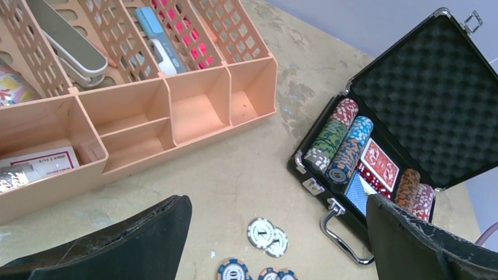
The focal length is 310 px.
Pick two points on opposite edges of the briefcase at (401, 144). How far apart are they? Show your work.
True span ≈ 34.5 cm
Opposite edges: (323, 204), (496, 73)
Span in the image = √((496 - 323)² + (204 - 73)²) = 217 px
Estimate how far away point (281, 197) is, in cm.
45.4
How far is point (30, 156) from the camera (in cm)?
28.3
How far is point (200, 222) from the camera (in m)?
0.372
